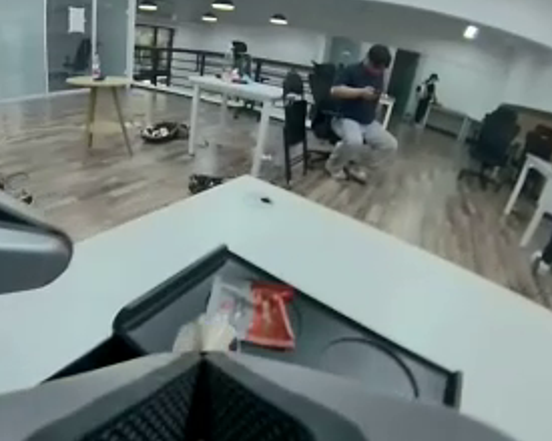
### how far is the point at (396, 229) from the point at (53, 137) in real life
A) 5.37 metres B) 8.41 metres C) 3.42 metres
C) 3.42 metres

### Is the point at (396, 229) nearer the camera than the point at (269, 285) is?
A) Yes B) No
B) No

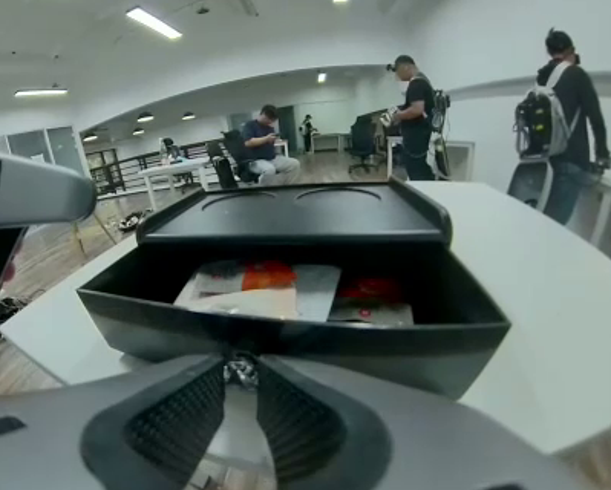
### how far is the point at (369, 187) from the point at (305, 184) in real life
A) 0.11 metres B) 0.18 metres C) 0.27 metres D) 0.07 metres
D) 0.07 metres

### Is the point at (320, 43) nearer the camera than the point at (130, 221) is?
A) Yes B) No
B) No

